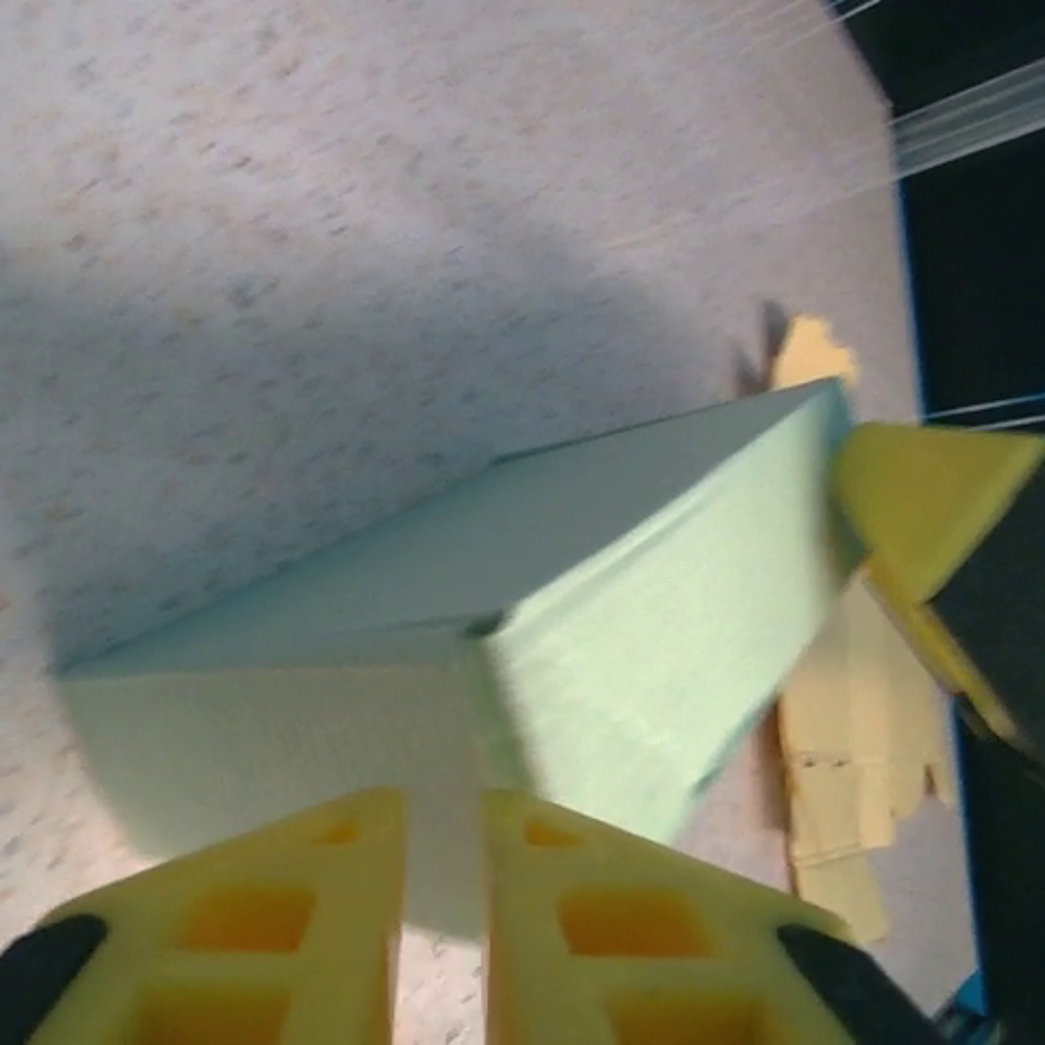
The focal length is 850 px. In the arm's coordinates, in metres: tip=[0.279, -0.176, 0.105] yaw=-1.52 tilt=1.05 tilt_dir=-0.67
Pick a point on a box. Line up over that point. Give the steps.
Box: at (604, 610)
Going straight down, the gripper lands at: (54, 787)
Offset right in the picture ≈ 0.018 m
Offset up in the picture ≈ 0.025 m
Picture right, in the arm's axes = (cos(yaw), sin(yaw)) = (cos(-1.52), sin(-1.52)) = (0.051, -0.999)
Picture up, in the arm's axes = (-sin(yaw), cos(yaw)) = (0.999, 0.051)
Move = offset right * picture right + offset up * picture up = 0.018 * (0.051, -0.999) + 0.025 * (0.999, 0.051) = (0.026, -0.017) m
Goal = tip + move = (0.279, -0.176) + (0.026, -0.017) = (0.305, -0.193) m
Distance to move = sqrt(0.026^2 + (-0.017)^2) = 0.031 m
Lined up before the move (within 0.02 m)? 0.031 >= 0.02, so no
